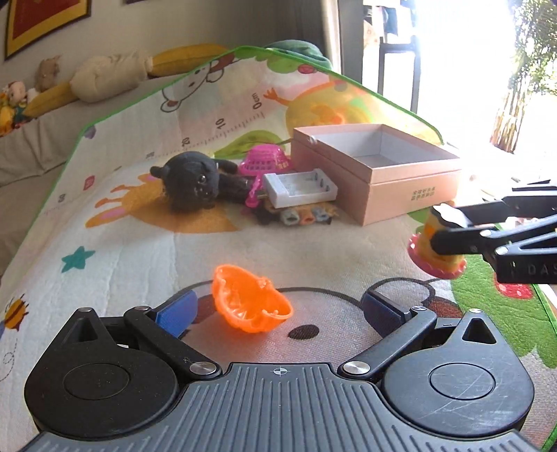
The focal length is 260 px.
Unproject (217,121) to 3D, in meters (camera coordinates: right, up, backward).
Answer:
(-0.153, 0.268, -0.598)

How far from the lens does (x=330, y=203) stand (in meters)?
0.293

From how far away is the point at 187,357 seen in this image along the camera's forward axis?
2.53 inches

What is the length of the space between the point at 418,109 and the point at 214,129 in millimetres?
2778

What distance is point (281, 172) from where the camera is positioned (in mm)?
376

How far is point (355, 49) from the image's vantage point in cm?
100.8

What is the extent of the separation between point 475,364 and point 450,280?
7.53 inches

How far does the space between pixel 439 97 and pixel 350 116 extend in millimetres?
2503

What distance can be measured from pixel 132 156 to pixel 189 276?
0.563 meters

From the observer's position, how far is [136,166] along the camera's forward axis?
0.507 meters

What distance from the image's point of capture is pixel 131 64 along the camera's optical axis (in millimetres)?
795

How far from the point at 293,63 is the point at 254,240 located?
531 mm

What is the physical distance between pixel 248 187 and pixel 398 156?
0.292m

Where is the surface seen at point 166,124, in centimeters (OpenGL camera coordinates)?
(-31.1, 28.9, -63.2)

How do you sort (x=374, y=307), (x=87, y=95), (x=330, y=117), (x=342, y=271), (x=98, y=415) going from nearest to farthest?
(x=98, y=415), (x=374, y=307), (x=342, y=271), (x=330, y=117), (x=87, y=95)

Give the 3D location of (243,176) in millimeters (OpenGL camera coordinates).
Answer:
(-51, 74, -362)

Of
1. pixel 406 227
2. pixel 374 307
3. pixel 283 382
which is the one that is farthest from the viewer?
pixel 406 227

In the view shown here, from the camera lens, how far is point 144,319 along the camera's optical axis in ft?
0.268

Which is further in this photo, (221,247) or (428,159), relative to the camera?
(428,159)

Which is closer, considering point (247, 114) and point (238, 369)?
point (238, 369)

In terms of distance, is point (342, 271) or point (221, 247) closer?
point (342, 271)

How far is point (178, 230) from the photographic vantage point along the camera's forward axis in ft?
0.913

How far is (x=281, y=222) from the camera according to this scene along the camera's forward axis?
29.1 centimetres
